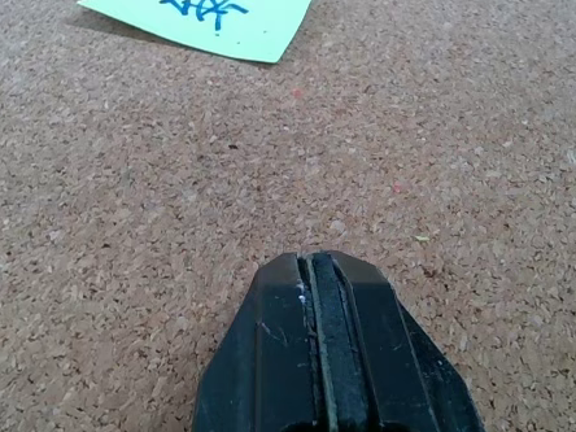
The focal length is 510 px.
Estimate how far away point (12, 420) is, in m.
0.090
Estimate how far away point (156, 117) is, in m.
0.143
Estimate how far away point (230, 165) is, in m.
0.131
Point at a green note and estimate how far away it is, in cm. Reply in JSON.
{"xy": [234, 13], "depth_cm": 17.8}
